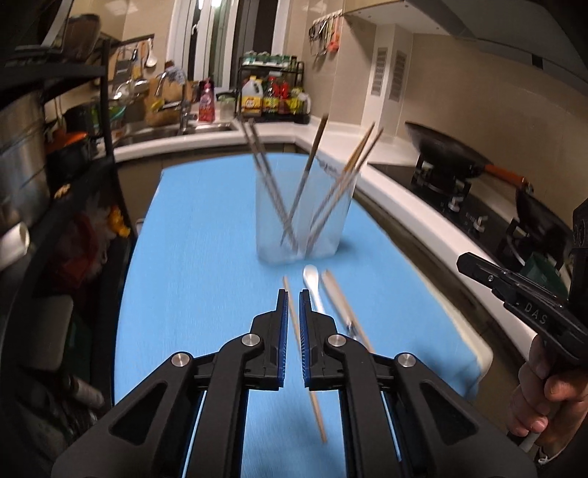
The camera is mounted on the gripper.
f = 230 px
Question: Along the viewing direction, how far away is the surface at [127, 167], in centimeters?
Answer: 72.3 centimetres.

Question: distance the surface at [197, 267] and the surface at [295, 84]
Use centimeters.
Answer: 139.2 centimetres.

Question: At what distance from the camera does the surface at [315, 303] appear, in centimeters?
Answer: 30.6 centimetres.

